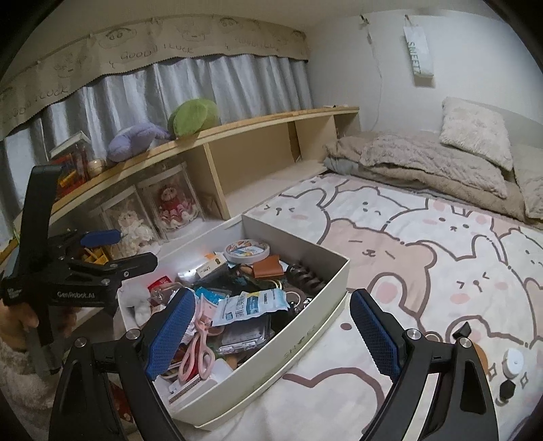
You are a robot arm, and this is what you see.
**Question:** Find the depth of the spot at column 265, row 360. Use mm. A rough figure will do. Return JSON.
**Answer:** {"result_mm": 203}

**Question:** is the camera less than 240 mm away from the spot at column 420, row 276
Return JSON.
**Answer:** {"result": false}

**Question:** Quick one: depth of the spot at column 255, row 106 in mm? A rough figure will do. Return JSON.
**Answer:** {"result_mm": 929}

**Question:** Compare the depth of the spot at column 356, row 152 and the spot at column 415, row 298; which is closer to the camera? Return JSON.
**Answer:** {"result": "spot at column 415, row 298"}

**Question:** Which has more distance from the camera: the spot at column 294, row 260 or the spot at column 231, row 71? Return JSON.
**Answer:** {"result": "spot at column 231, row 71"}

